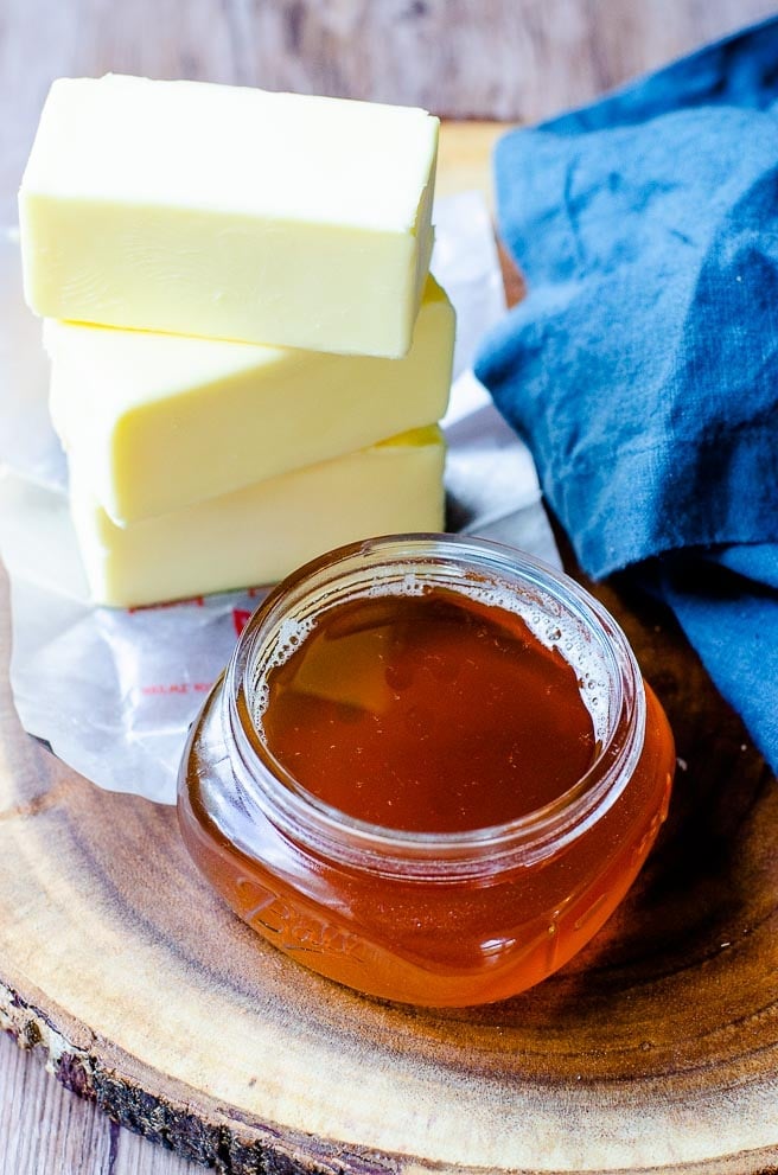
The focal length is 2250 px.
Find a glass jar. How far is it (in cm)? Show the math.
Pixel: (427, 876)
Edge pixels: (192, 855), (673, 748)
Size in the image = √((673 − 192)² + (855 − 748)²) = 493 px
Actual size ≈ 9.2 cm
Distance = focal length × actual size ÷ size in the image = 2250 × 9.2 ÷ 493 = 42.0 cm
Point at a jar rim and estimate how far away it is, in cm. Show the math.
Pixel: (409, 842)
Edge pixels: (224, 700), (644, 728)
Size in the image = √((644 − 224)² + (728 − 700)²) = 421 px
Actual size ≈ 7.8 cm
Distance = focal length × actual size ÷ size in the image = 2250 × 7.8 ÷ 421 = 41.7 cm
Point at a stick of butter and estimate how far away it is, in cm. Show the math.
Pixel: (229, 214)
Edge pixels: (23, 192), (428, 235)
Size in the image = √((428 − 23)² + (235 − 192)²) = 407 px
Actual size ≈ 8.2 cm
Distance = focal length × actual size ÷ size in the image = 2250 × 8.2 ÷ 407 = 45.3 cm
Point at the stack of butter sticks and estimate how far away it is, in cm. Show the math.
Pixel: (236, 325)
Edge pixels: (204, 83), (261, 581)
Size in the image = √((261 − 204)² + (581 − 83)²) = 501 px
Actual size ≈ 10.3 cm
Distance = focal length × actual size ÷ size in the image = 2250 × 10.3 ÷ 501 = 46.3 cm
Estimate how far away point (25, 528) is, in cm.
52.1
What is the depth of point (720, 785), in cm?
46.9
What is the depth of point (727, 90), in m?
0.601
